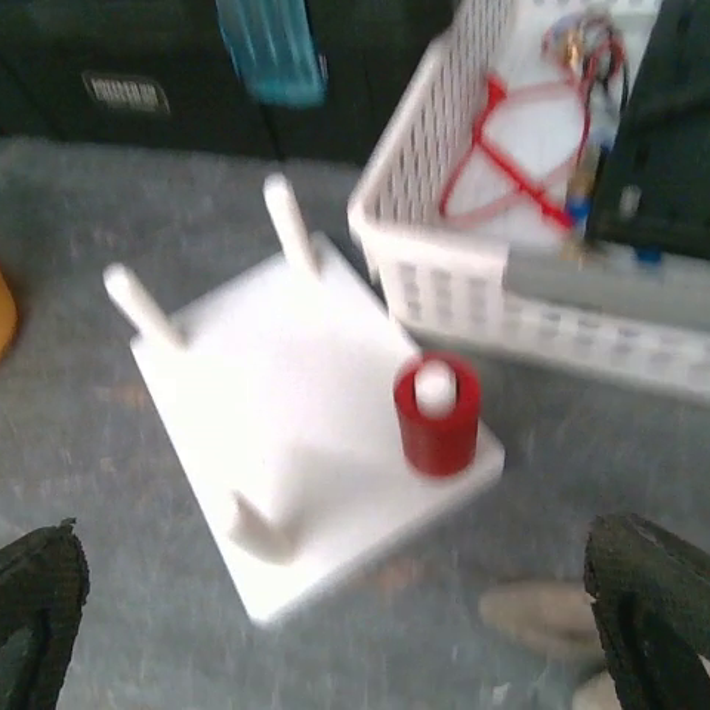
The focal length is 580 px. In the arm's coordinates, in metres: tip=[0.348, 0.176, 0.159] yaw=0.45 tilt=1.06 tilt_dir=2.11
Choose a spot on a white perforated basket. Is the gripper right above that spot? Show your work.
White perforated basket: at (438, 274)
Going straight down, the gripper lands at: (393, 651)
Error right in the image ≈ 0.033 m
Error up in the image ≈ 0.127 m
Image right, in the arm's axes = (cos(yaw), sin(yaw)) = (cos(0.45), sin(0.45)) = (0.900, 0.435)
Image up, in the arm's axes = (-sin(yaw), cos(yaw)) = (-0.435, 0.900)
Move = error right × image right + error up × image up = 0.033 × (0.900, 0.435) + 0.127 × (-0.435, 0.900) = (-0.026, 0.129) m
Target = tip + move = (0.348, 0.176) + (-0.026, 0.129) = (0.322, 0.305) m
Distance to move = √((-0.026)² + 0.129²) = 0.132 m
Lined up (within 0.02 m)? 0.132 ≥ 0.02, so no
